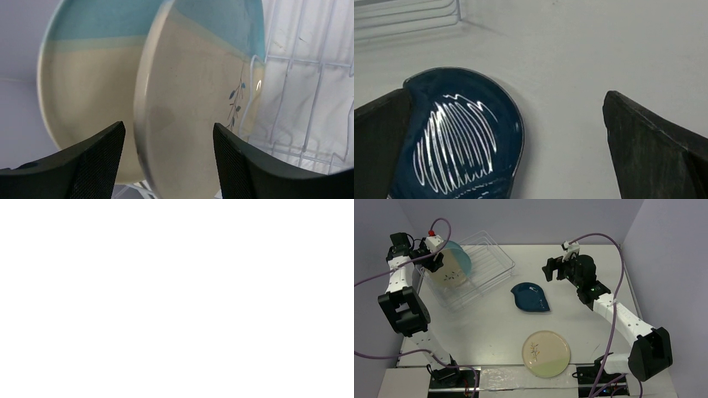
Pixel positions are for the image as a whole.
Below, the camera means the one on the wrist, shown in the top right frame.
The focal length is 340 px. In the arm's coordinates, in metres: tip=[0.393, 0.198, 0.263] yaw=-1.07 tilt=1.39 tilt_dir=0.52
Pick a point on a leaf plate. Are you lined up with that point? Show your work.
Leaf plate: pixel (462, 154)
Going straight down, the gripper lands at: (540, 185)
Offset right in the picture ≈ -0.080 m
Offset up in the picture ≈ 0.028 m
Picture right, in the arm's axes = (cos(yaw), sin(yaw)) = (cos(-1.07), sin(-1.07)) = (0.480, -0.877)
Picture up, in the arm's axes = (-sin(yaw), cos(yaw)) = (0.877, 0.480)
Move = offset right × picture right + offset up × picture up = -0.080 × (0.480, -0.877) + 0.028 × (0.877, 0.480) = (-0.014, 0.084) m
Target = tip + move = (0.393, 0.198) + (-0.014, 0.084) = (0.379, 0.282) m
Length of the move = √((-0.014)² + 0.084²) = 0.085 m
Lined up (within 0.02 m)? 0.085 ≥ 0.02, so no
